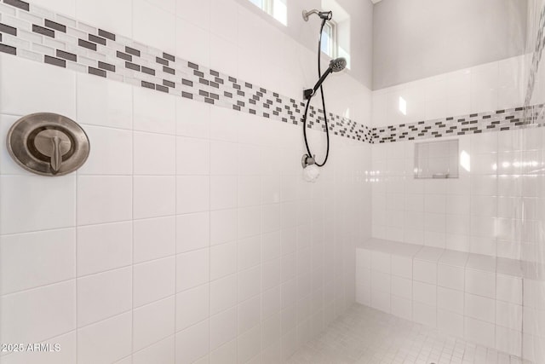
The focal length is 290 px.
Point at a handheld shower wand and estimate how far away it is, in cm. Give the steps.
Location: (330, 70)
Endpoints: (304, 97), (343, 58)
Apparent size = sqrt((343 - 304)**2 + (97 - 58)**2) = 55 px
Physical size ~ 23.9 cm
Depth = focal length * physical size / apparent size = 290 * 23.9 / 55 = 126.0 cm
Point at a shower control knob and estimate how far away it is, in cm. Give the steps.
Location: (48, 144)
Endpoints: (8, 137), (88, 151)
Apparent size = sqrt((88 - 8)**2 + (151 - 137)**2) = 81 px
Physical size ~ 19.0 cm
Depth = focal length * physical size / apparent size = 290 * 19.0 / 81 = 68.0 cm
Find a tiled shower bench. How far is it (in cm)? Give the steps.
Location: (448, 291)
Endpoints: (356, 264), (543, 320)
Apparent size = sqrt((543 - 356)**2 + (320 - 264)**2) = 195 px
Physical size ~ 98.7 cm
Depth = focal length * physical size / apparent size = 290 * 98.7 / 195 = 146.8 cm
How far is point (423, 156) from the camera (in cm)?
178.6
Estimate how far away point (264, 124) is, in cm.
115.3
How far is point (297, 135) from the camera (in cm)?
130.5
